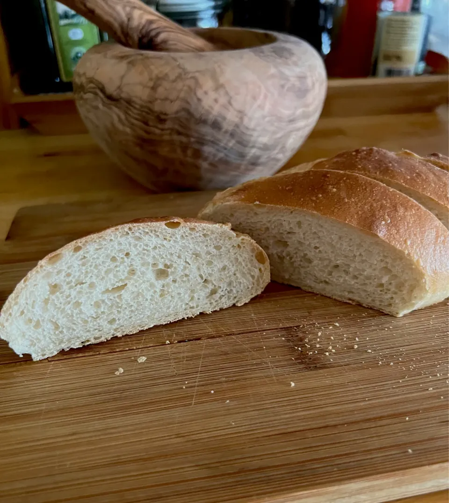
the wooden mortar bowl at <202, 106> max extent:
14 cm
